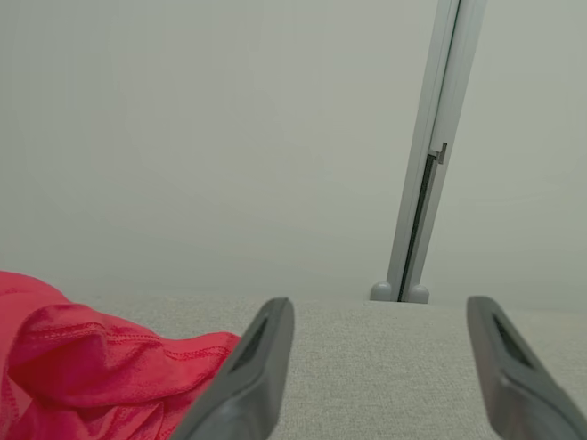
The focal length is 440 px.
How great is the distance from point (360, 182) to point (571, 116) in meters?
0.368

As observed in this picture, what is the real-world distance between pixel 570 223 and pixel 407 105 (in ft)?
1.238

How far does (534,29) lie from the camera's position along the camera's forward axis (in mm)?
638

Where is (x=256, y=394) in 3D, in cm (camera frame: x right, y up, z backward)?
(-0.6, -3.0, -7.6)

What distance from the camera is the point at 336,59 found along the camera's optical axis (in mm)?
668

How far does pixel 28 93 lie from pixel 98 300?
1.312 feet

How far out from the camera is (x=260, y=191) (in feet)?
2.404

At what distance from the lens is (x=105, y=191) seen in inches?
29.09

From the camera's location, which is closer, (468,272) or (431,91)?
(431,91)

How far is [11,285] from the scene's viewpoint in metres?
0.328

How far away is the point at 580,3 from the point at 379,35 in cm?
31.0

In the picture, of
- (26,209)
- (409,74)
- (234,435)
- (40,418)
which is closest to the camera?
(234,435)

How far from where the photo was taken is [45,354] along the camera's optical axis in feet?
0.757

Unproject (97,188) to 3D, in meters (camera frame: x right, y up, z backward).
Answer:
(-0.284, 0.044, -0.737)

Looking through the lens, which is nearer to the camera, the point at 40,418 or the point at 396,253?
the point at 40,418

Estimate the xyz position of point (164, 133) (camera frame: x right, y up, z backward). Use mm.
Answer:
(-179, 123, -708)

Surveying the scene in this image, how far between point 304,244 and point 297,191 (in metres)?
0.091

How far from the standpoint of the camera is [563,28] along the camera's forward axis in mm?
635

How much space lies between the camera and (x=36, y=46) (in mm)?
677

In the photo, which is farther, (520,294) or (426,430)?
(520,294)

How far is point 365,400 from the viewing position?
0.287 metres

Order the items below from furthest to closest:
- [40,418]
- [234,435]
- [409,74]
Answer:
[409,74]
[40,418]
[234,435]
